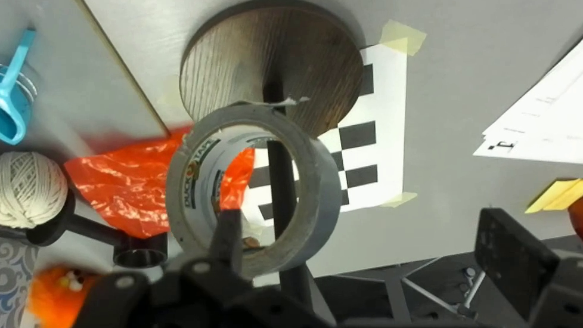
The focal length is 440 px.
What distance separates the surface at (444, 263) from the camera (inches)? Looks like 91.9 in.
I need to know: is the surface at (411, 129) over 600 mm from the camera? No.
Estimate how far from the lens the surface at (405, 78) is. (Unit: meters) Looks like 0.433 m.
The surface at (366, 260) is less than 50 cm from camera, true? No.
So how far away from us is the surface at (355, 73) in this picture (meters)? Its depth is about 0.401 m.
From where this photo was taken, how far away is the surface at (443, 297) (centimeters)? Roughly 263.8 cm.
